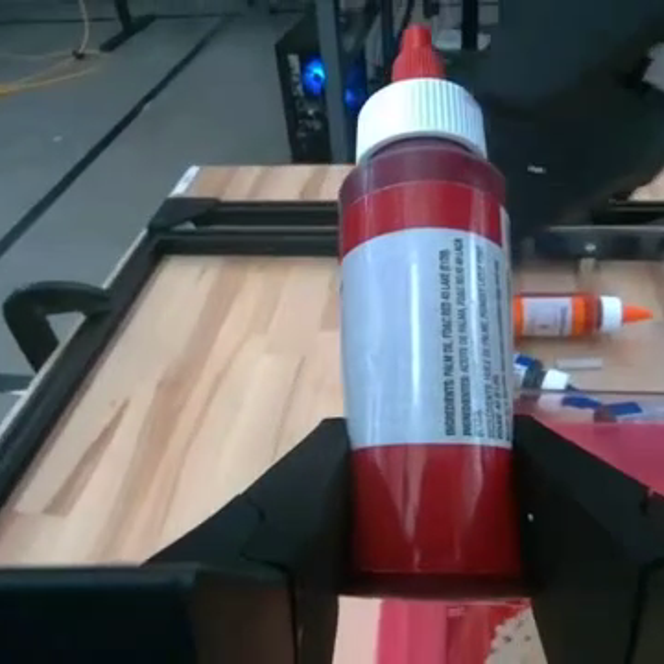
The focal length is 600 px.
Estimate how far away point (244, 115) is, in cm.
324.8
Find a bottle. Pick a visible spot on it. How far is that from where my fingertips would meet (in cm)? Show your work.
Where the fingertips would meet: at (432, 442), depth: about 11.0 cm
Bottle: at (423, 220), depth: about 10.3 cm
Ahead = object depth - fingertip depth = 10.3 - 11.0 = -0.7 cm
Right of the fingertips: about -0.2 cm
Down from the fingertips: about -3.9 cm
Distance = sqrt(ahead^2 + right^2 + down^2) = sqrt((-0.7)^2 + (-0.2)^2 + (-3.9)^2) = 4.0 cm
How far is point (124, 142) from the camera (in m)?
3.103
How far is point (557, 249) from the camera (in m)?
0.553
